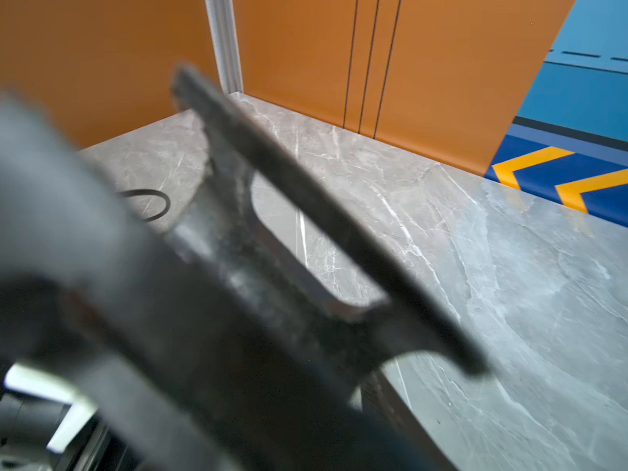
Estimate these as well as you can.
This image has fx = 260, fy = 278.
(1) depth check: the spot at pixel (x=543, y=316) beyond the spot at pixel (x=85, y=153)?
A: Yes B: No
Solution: B: No
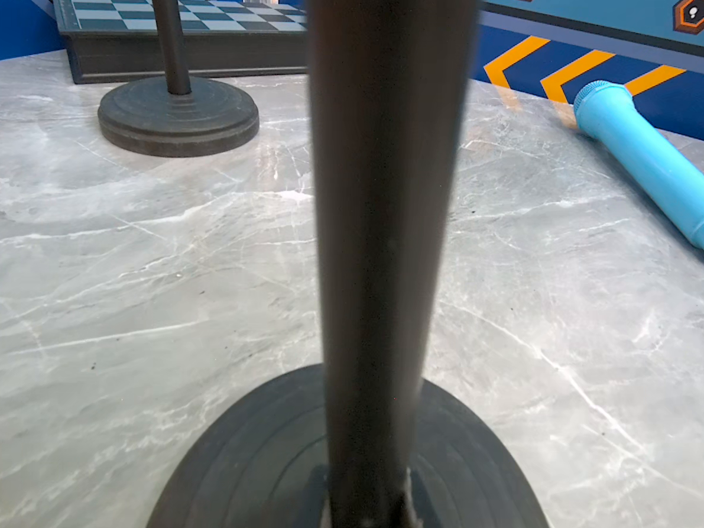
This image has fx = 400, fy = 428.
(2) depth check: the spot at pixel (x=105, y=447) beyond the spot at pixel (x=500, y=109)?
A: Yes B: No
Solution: B: No
